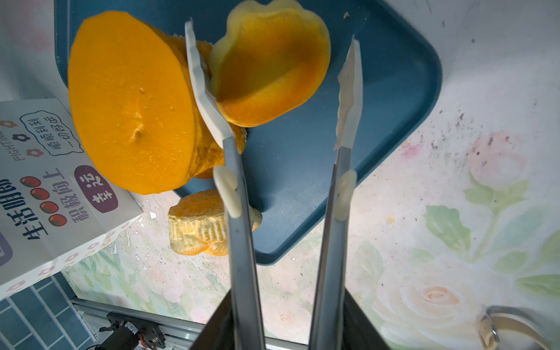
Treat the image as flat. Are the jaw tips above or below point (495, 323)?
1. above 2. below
1
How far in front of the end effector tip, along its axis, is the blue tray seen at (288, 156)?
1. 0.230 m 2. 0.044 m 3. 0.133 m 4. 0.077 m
3
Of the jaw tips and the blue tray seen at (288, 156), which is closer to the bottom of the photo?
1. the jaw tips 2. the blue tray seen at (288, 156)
1
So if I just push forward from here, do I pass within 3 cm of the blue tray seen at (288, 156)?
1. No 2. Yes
2
